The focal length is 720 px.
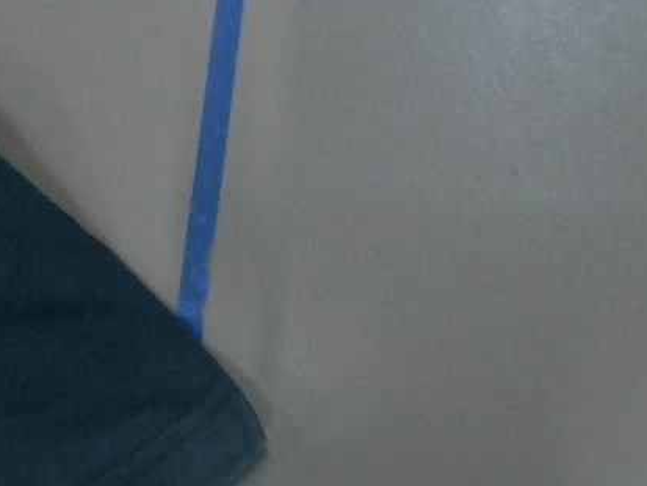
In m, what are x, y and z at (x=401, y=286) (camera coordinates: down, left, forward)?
(0.014, -0.025, 0.231)

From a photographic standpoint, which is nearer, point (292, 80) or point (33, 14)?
point (292, 80)

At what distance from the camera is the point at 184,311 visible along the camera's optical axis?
245mm

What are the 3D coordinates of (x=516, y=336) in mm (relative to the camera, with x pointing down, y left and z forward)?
(29, -60, 223)

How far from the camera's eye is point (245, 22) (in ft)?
0.81

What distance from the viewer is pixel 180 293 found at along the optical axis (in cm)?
24.6

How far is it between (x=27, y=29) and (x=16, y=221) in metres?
0.07

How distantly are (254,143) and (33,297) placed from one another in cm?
9.0

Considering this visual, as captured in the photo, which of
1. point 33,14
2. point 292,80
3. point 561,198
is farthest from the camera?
point 33,14

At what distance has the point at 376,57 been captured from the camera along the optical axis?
239 mm

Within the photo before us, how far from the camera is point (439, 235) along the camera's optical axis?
0.755 ft

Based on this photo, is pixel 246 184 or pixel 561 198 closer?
pixel 561 198

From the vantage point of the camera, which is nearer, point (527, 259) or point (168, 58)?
point (527, 259)

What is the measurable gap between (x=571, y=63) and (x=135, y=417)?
0.592 ft

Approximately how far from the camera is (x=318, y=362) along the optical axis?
23.5cm

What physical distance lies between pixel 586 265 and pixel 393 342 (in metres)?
0.07

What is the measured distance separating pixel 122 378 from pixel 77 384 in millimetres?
16

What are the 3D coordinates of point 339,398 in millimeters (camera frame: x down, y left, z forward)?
(49, -5, 233)

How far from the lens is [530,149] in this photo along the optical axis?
22.7 cm

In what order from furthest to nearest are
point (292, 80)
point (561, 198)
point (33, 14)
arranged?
point (33, 14)
point (292, 80)
point (561, 198)

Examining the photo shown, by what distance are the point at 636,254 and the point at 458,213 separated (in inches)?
2.21

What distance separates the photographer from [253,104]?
0.25m

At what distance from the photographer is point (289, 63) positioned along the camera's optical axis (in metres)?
0.24
